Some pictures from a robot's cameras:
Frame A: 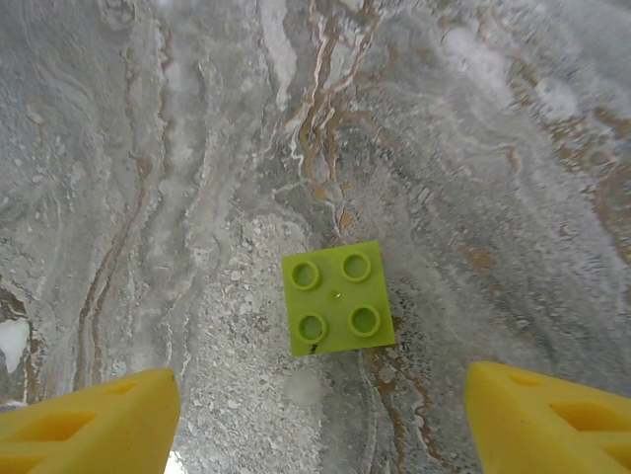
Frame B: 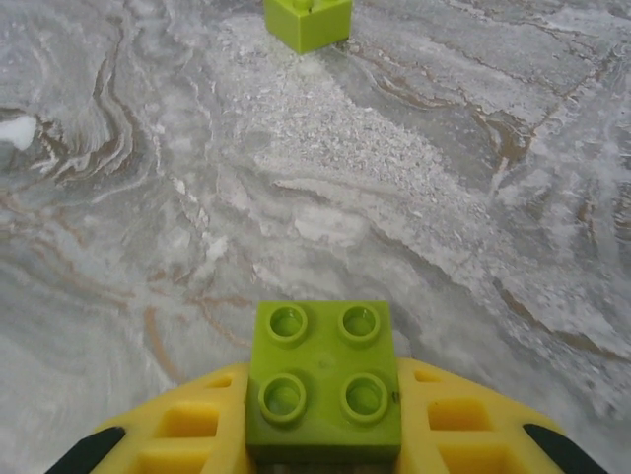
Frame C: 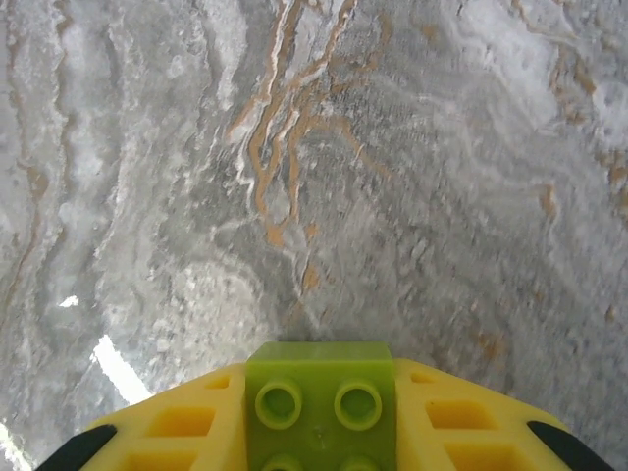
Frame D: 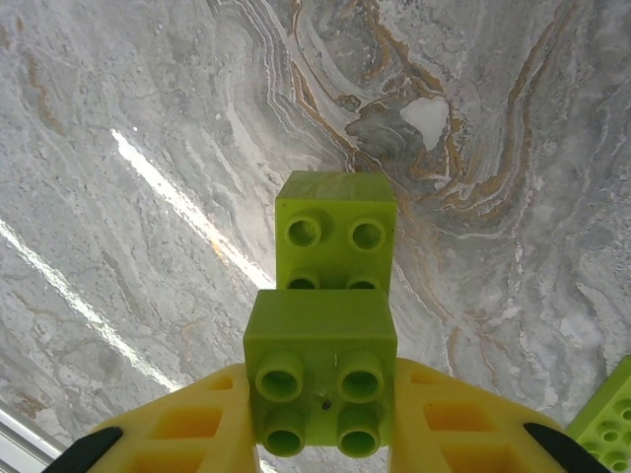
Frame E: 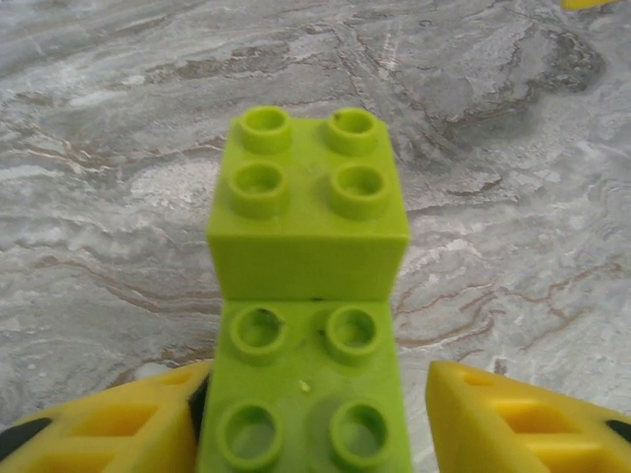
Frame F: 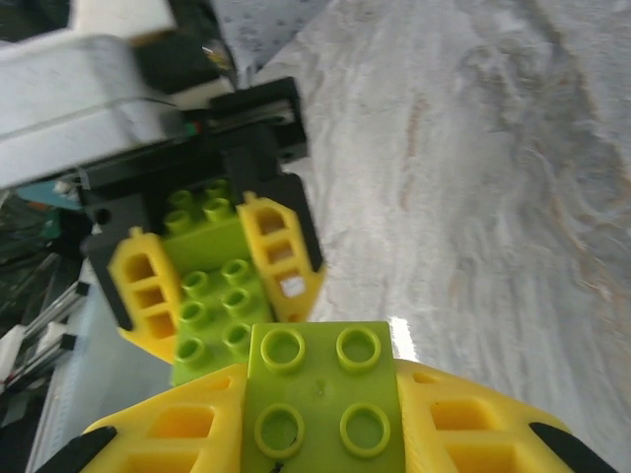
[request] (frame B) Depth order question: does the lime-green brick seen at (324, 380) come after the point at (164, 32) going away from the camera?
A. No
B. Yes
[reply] A
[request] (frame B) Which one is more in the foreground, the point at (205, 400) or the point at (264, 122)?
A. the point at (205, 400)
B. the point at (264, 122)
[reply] A
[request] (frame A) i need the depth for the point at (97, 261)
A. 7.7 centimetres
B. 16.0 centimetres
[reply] B
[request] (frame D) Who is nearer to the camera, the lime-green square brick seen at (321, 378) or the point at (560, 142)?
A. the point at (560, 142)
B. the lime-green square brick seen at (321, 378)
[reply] B
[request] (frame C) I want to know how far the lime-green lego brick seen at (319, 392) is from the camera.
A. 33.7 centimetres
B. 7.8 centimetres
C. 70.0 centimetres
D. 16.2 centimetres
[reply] B
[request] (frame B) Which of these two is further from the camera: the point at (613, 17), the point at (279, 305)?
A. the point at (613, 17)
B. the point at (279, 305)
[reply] A
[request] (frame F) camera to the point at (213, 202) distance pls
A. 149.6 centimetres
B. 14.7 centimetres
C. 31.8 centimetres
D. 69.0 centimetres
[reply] B
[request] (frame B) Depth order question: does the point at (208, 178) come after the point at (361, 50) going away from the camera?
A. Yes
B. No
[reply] B
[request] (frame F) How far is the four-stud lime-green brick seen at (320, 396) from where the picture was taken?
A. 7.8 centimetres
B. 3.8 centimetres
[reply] A
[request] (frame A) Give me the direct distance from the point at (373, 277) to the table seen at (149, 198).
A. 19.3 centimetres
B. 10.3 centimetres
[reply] B
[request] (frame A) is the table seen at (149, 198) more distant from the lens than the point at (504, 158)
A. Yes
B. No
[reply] A
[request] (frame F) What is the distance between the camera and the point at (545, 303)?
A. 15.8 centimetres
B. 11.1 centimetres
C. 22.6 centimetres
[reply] C
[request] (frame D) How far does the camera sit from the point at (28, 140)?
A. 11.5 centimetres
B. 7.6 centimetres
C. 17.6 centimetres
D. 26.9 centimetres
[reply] C
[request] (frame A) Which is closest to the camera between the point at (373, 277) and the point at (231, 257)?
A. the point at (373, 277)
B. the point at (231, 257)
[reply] A
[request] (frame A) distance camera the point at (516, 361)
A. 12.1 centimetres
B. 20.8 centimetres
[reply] A
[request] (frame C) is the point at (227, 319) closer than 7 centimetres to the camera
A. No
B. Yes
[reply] A
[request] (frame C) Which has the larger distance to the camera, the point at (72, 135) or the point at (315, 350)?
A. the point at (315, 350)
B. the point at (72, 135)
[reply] B
